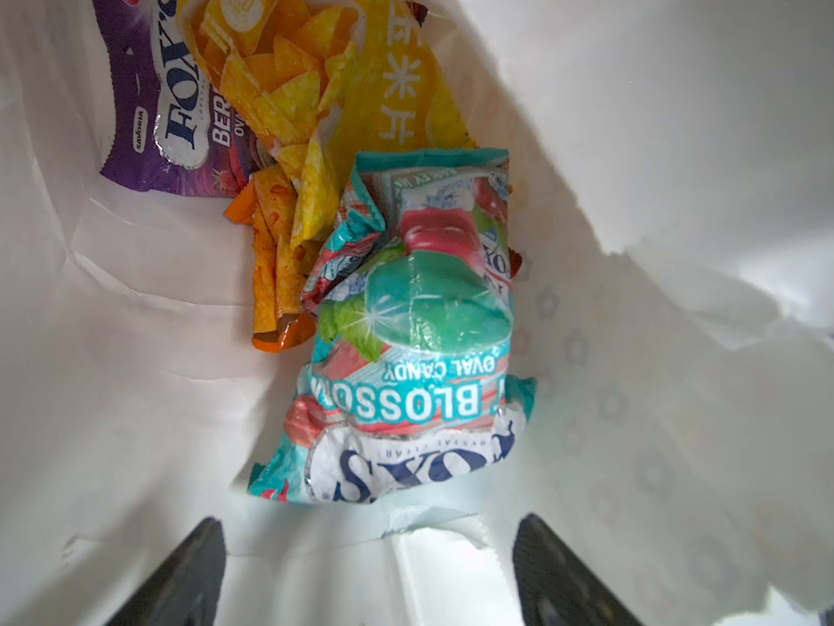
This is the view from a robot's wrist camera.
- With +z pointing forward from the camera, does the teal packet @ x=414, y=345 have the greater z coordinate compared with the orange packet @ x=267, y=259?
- No.
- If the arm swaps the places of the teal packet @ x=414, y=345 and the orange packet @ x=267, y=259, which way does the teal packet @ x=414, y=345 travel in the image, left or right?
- Left.
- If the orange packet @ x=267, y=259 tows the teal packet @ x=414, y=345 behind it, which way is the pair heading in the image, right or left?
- Left.
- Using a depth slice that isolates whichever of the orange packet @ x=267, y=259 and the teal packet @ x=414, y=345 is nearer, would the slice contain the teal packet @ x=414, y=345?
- Yes.
